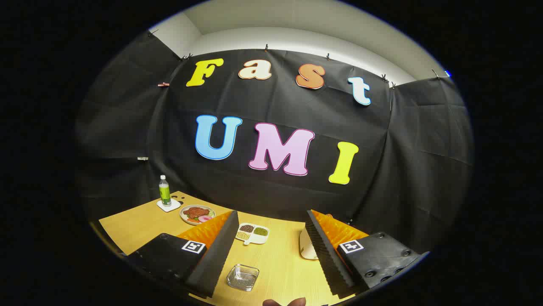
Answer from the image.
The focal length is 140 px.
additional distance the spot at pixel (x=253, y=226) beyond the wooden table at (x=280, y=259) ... 23cm
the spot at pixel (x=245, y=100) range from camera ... 76cm
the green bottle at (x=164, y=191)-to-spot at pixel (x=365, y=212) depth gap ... 21cm
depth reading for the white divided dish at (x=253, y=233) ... 56cm
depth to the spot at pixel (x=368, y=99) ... 71cm
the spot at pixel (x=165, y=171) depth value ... 86cm
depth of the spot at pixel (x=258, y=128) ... 77cm
